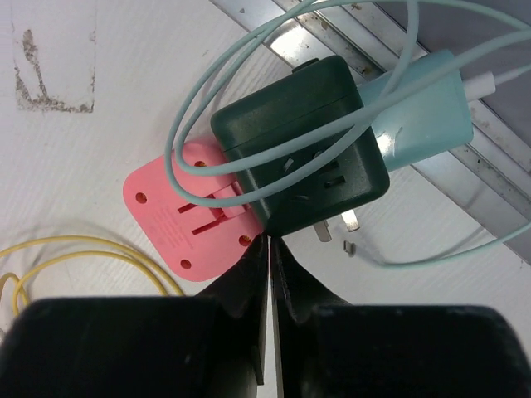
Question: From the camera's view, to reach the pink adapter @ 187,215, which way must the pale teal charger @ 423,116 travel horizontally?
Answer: left

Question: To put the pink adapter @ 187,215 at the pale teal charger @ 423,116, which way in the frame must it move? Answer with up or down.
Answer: up

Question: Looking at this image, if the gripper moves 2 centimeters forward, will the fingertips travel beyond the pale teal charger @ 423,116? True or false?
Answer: false

